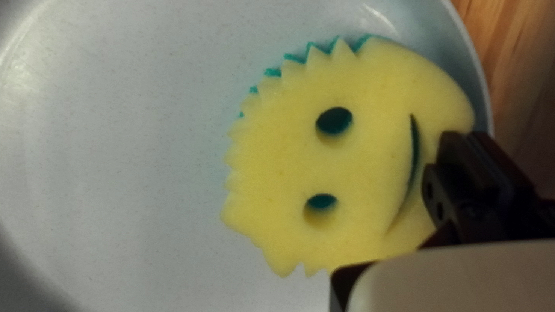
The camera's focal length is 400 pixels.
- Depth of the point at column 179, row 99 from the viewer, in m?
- 0.181 metres
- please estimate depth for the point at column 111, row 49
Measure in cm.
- 17.1 centimetres
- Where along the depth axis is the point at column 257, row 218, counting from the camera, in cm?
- 16.4 centimetres
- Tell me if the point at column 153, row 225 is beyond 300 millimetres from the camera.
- no
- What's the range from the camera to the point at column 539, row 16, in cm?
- 17.6 centimetres
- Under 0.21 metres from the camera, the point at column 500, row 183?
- yes
